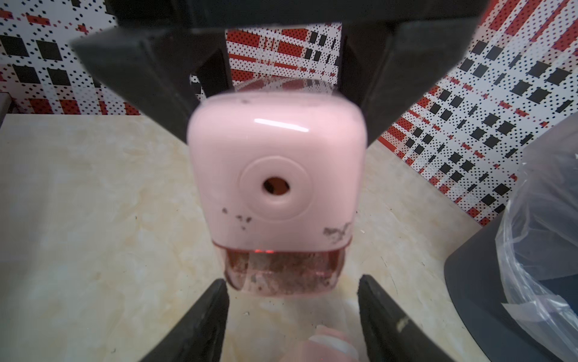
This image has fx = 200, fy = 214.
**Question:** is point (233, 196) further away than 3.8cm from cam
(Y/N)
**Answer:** Y

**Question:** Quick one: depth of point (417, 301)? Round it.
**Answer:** 26cm

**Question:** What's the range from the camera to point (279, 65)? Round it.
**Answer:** 48cm

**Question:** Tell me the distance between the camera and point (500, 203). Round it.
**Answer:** 47cm

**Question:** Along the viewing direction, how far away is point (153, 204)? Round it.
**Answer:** 24cm

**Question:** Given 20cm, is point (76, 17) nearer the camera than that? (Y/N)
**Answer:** N

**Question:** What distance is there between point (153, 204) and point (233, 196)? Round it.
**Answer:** 23cm

